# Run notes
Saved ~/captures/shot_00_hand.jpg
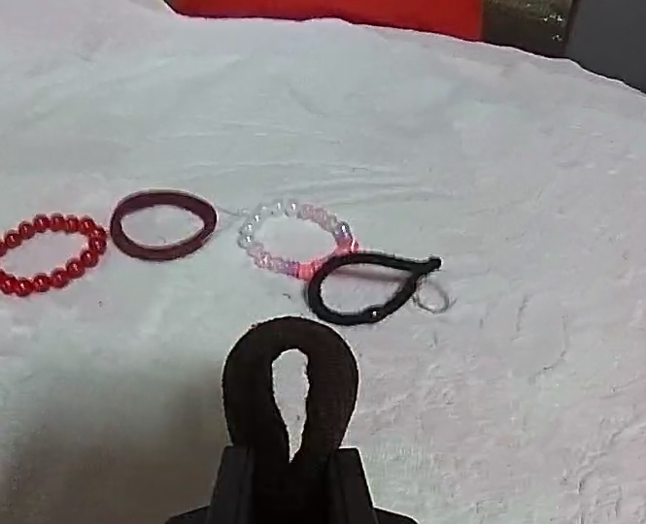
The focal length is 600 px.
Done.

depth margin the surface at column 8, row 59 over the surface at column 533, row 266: 19.6 centimeters
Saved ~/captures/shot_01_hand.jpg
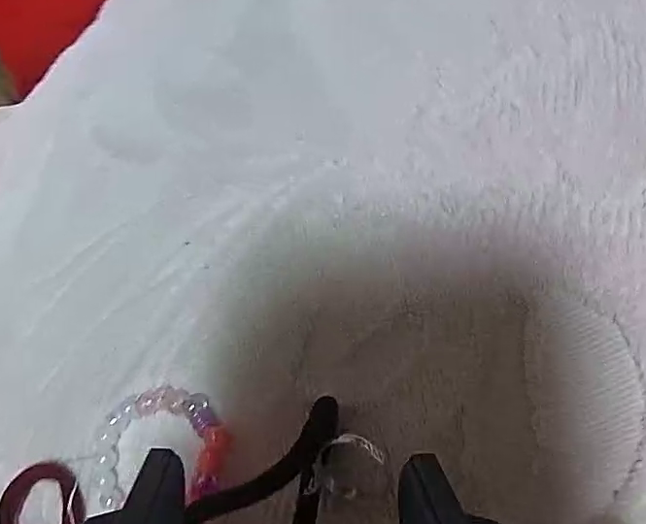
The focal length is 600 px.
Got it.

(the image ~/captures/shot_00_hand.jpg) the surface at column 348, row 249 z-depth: 29.6 centimeters
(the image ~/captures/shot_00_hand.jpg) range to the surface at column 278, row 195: 32.8 centimeters
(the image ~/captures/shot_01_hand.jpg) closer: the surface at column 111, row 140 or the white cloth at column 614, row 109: The white cloth at column 614, row 109
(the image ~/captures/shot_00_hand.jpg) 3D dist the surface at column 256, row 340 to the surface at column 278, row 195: 19.6 centimeters
